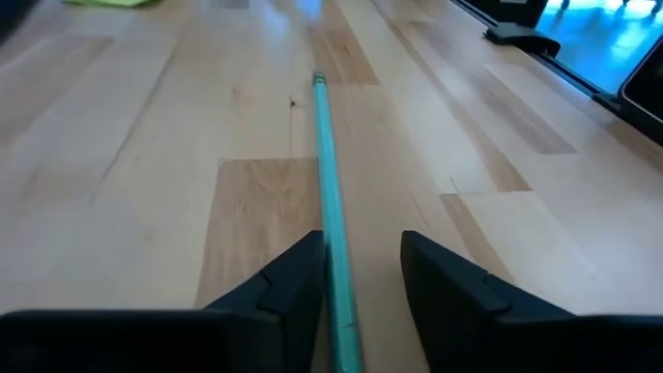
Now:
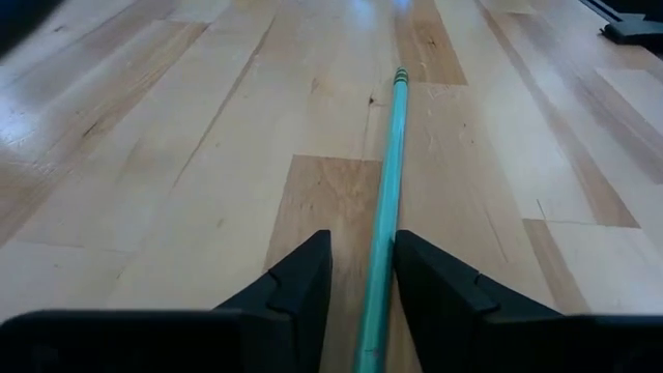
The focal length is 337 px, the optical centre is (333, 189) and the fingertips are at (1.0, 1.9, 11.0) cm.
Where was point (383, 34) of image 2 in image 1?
[298, 43]
